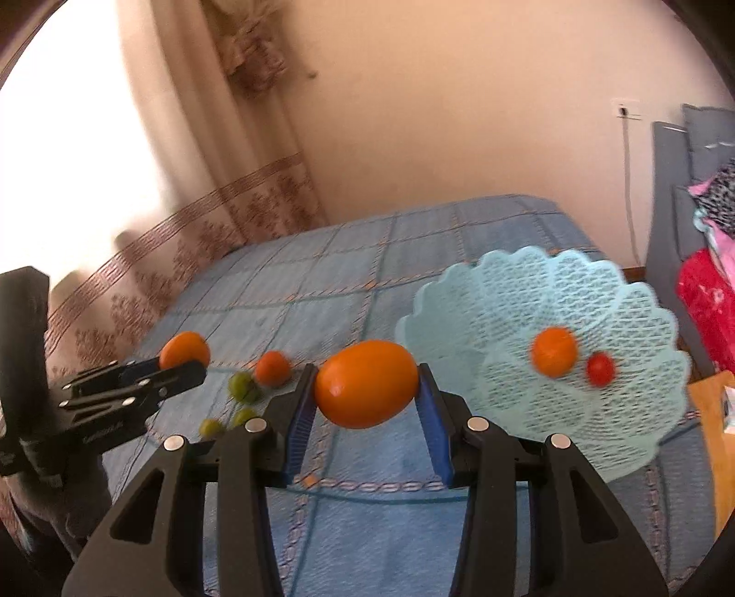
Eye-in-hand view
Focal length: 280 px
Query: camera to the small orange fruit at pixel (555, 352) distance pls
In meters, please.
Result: Roughly 0.164 meters from the viewpoint.
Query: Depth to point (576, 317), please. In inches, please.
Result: It's roughly 7.9 inches from the lens.
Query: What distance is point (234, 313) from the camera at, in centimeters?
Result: I'd estimate 42.7 centimeters.
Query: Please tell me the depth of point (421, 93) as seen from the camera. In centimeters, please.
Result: 88.2 centimeters, roughly.
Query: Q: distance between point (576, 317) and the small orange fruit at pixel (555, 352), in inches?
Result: ~2.8 inches
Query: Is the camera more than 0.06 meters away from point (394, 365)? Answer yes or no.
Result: yes
